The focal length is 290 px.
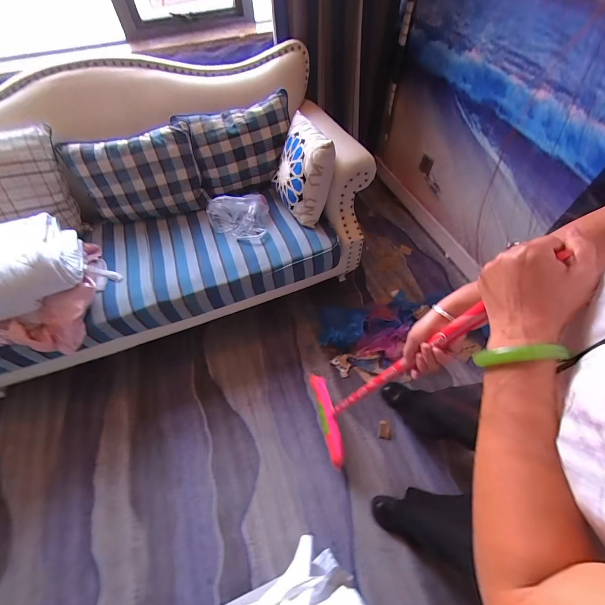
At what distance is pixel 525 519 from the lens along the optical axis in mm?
211

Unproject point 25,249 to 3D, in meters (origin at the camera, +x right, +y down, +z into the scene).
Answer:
(-0.878, -0.169, 0.918)

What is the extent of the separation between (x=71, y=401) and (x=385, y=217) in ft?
5.855

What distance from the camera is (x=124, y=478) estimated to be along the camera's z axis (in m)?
1.100

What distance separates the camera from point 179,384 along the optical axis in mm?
1241

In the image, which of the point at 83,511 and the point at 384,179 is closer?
the point at 83,511

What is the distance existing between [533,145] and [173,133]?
135.4 cm

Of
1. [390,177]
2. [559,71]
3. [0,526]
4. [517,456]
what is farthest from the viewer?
[390,177]

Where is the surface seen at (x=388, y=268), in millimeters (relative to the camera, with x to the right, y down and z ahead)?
(474, -189, 1595)

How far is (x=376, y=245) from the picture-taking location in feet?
5.452

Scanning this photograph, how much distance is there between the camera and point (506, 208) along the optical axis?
134.6 cm

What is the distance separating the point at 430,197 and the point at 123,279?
150.9cm

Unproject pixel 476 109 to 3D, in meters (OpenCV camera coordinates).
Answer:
(0.721, -0.800, 1.202)

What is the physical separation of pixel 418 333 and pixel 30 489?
1.479 m

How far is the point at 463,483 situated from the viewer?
103.6 cm

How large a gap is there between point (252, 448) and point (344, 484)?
1.227ft

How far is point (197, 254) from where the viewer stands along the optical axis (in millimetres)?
1193

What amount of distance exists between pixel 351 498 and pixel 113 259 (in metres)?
1.275

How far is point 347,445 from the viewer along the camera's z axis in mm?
1118

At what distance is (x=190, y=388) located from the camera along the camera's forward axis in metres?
1.245

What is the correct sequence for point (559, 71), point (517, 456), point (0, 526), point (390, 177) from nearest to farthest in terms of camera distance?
point (517, 456) → point (559, 71) → point (0, 526) → point (390, 177)

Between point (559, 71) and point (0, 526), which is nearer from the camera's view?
point (559, 71)

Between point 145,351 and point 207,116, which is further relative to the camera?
point 145,351
